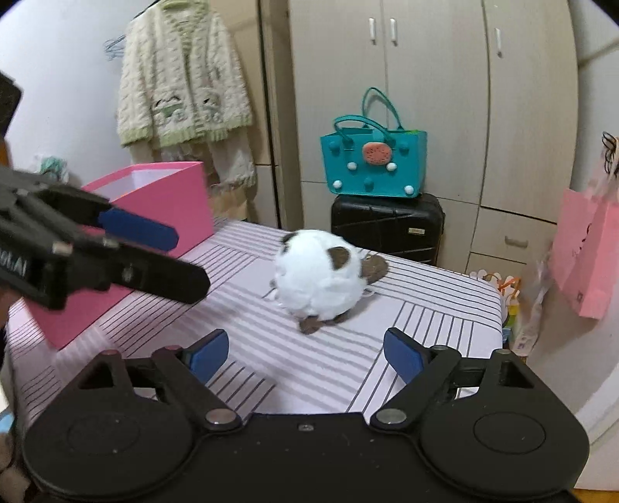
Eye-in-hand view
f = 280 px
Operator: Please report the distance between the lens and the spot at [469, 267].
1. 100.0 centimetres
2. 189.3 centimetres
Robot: 1
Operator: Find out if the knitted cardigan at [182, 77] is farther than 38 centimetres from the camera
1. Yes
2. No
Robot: 1
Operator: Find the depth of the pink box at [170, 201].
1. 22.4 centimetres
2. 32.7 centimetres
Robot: 2
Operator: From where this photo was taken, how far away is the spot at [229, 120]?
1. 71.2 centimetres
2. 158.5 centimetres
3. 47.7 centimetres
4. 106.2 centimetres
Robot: 4
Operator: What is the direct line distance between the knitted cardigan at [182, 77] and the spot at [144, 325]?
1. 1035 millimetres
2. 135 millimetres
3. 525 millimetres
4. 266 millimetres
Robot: 1
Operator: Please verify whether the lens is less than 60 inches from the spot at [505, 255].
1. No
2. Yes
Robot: 2
